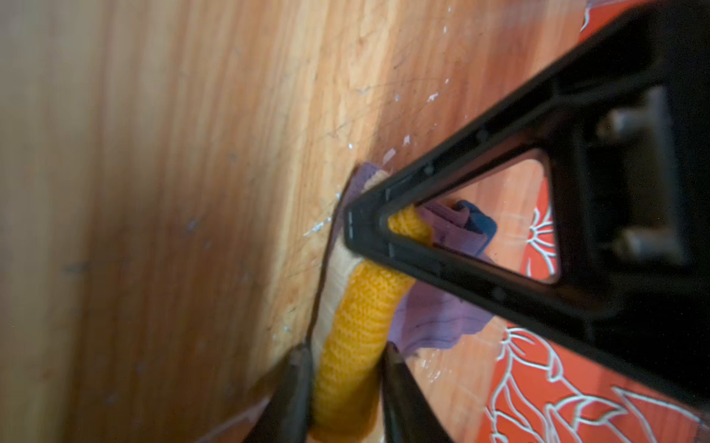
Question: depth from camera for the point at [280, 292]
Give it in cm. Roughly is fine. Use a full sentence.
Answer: The estimated depth of the point at [280, 292] from the camera is 8 cm.

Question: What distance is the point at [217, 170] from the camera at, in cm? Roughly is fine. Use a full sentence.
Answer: The point at [217, 170] has a depth from the camera of 6 cm.

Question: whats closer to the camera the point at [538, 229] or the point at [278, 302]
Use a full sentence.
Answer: Between the point at [538, 229] and the point at [278, 302], the one closer to the camera is the point at [278, 302].

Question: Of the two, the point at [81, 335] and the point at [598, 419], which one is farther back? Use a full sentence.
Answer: Comparing the point at [81, 335] with the point at [598, 419], the object at greater depth is the point at [598, 419].

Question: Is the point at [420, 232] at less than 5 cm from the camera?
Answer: no

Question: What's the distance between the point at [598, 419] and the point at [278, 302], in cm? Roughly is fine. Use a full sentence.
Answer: The point at [598, 419] and the point at [278, 302] sit about 73 cm from each other.

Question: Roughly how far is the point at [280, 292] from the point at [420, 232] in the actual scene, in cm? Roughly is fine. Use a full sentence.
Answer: In the real scene, the point at [280, 292] and the point at [420, 232] are separated by 5 cm, point to point.

